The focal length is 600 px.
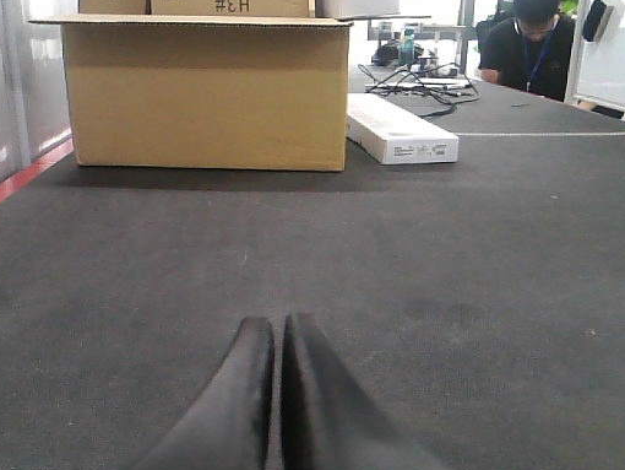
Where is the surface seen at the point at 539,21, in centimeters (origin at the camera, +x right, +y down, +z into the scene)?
(95.8, -90.4, 258.9)

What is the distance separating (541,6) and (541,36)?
13.6 cm

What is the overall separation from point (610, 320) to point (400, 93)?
4.912ft

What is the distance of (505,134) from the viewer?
4.356ft

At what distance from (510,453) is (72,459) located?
261mm

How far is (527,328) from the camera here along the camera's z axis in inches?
20.74

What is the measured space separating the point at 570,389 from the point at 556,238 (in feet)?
1.059

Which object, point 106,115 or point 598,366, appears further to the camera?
point 106,115

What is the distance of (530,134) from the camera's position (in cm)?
133.2

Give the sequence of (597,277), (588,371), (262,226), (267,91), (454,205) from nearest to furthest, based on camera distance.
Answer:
(588,371), (597,277), (262,226), (454,205), (267,91)

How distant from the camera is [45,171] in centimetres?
95.8

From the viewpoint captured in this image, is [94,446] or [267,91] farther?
[267,91]

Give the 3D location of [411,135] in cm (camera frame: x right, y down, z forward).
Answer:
(17.4, -17.6, 107.5)

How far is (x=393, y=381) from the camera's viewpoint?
1.468 feet

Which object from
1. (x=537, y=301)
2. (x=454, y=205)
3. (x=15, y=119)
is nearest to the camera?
(x=537, y=301)

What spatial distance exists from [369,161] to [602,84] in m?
0.933

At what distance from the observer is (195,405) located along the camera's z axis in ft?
0.270

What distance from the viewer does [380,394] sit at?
0.431 metres

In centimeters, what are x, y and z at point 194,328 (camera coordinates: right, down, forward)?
(-9.9, 7.8, 50.6)

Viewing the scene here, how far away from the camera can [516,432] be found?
0.400 metres

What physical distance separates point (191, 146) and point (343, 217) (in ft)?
1.064

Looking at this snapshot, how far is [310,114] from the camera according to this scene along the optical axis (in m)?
0.959
